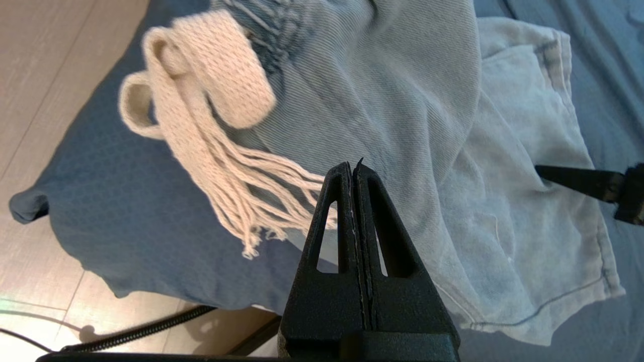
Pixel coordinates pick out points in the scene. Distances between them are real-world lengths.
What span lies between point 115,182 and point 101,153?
0.023m

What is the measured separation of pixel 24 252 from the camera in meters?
0.633

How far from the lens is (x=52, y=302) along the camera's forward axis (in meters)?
0.631

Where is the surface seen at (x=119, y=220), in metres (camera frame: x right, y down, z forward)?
(-0.149, 0.026, 0.237)

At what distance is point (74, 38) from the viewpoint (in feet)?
2.561

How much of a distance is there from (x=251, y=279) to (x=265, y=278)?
12 millimetres

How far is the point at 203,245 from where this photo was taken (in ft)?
0.837

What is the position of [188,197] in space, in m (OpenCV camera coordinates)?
(-0.101, 0.009, 0.246)

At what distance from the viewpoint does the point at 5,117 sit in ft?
2.322

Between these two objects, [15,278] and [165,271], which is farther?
[15,278]

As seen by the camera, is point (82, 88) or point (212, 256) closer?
point (212, 256)

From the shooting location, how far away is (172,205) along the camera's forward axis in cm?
24.4

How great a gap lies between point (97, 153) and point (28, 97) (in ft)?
2.397

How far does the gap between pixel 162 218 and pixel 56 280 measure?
0.589m

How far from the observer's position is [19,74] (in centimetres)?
72.7

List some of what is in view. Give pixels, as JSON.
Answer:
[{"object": "waistband", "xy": [273, 33]}, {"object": "drawstring", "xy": [207, 115]}]

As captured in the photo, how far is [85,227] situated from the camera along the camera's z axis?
0.776 feet
